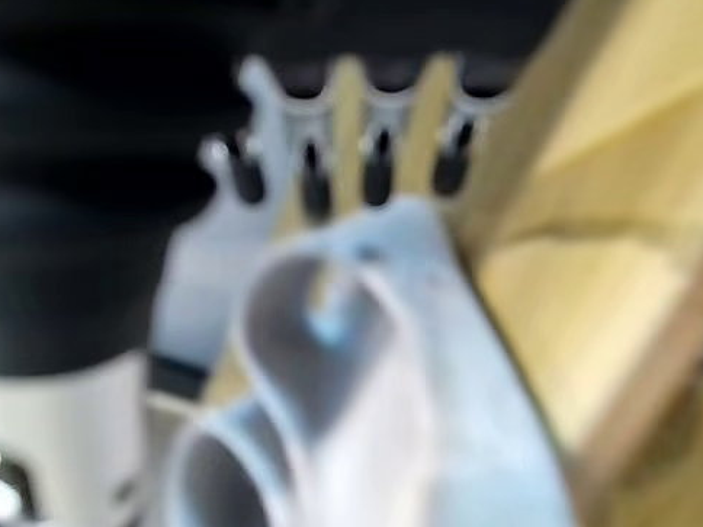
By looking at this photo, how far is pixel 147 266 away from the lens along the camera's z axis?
7.0 cm

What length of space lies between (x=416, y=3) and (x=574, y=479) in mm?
115

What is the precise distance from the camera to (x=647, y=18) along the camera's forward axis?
0.156 meters

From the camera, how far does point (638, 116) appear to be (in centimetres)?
14.2

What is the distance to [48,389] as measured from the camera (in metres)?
0.076

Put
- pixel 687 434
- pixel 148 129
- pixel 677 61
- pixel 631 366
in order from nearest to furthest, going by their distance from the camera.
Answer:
pixel 148 129, pixel 631 366, pixel 677 61, pixel 687 434

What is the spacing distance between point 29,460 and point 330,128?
0.091m

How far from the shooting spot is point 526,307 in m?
0.151

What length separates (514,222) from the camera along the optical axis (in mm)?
177

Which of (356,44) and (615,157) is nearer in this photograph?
(356,44)

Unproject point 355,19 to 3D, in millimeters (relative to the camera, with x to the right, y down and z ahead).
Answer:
(1, -34, 65)

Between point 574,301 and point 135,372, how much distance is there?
4.59 inches

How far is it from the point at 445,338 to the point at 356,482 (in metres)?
0.055

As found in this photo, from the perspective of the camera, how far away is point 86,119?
5.5cm

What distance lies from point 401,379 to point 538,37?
0.347ft

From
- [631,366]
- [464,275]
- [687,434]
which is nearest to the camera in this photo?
[631,366]

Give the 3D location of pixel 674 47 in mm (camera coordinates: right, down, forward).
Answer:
(98, -65, 140)

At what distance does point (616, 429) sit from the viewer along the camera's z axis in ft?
0.366

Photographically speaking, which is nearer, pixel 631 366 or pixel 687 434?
pixel 631 366

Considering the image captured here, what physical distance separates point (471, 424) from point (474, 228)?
0.099 m

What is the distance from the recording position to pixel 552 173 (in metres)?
0.167

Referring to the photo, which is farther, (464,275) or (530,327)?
(464,275)

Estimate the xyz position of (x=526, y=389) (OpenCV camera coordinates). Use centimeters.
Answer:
(5.1, 3.7, 13.2)
